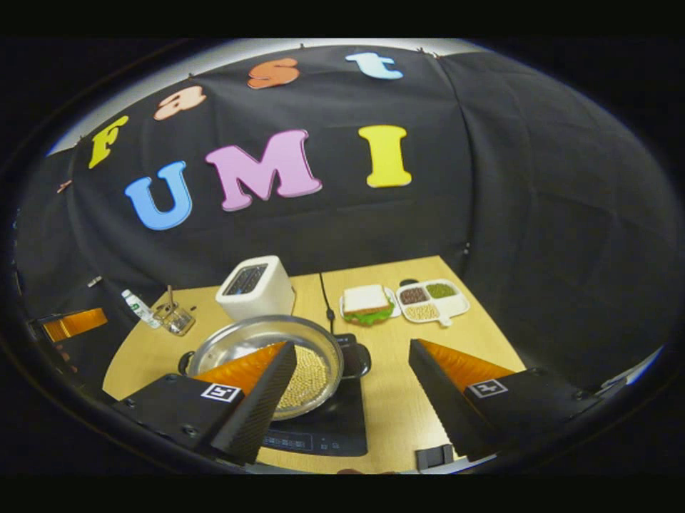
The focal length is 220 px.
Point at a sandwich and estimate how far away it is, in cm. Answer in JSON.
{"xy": [368, 307], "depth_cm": 43.2}
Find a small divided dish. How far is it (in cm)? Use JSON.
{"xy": [432, 300], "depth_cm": 45.0}
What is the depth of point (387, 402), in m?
0.270
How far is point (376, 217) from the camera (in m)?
0.659
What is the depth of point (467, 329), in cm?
36.3
